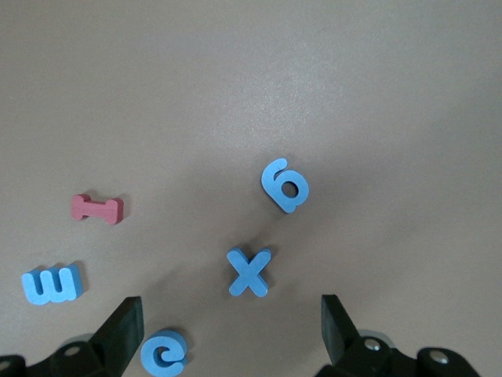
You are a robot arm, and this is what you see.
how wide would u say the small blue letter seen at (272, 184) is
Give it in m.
Around 0.022 m
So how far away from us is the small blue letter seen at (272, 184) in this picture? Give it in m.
Around 0.193 m
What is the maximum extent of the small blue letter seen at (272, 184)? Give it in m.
Around 0.032 m
